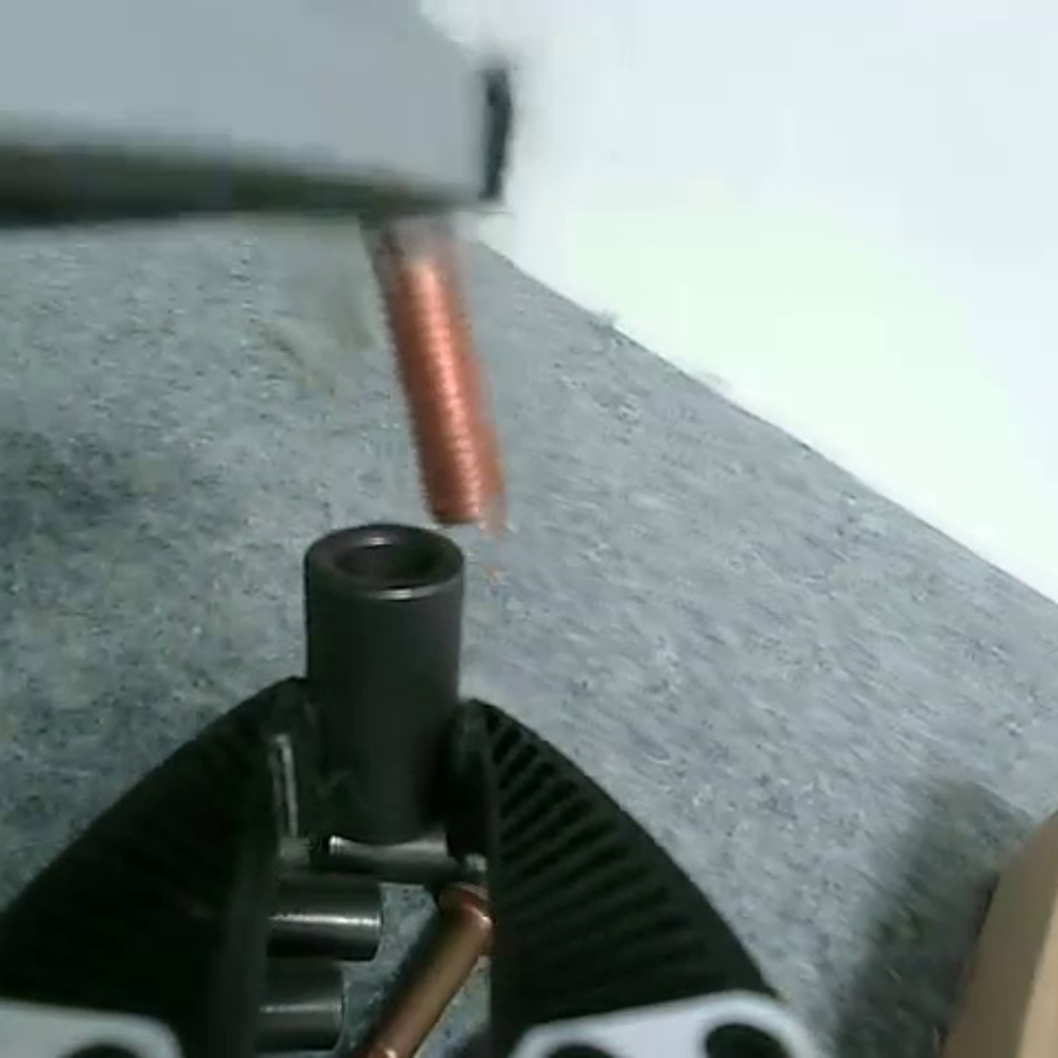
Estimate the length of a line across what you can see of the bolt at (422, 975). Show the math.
Real span ≈ 1.2 cm
Endpoints: (404, 966), (455, 993)
Apparent span = sqrt((455 - 404)^2 + (993 - 966)^2) = 58 px
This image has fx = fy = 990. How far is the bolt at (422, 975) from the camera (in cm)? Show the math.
Depth = focal length * real span / apparent span = 990 * 1.2 / 58 = 20.5 cm
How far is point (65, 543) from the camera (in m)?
0.284
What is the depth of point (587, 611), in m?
0.329
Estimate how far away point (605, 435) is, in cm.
42.1
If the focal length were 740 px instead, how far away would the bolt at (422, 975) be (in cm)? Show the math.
Depth = focal length * real span / apparent span = 740 * 1.2 / 58 = 15.3 cm
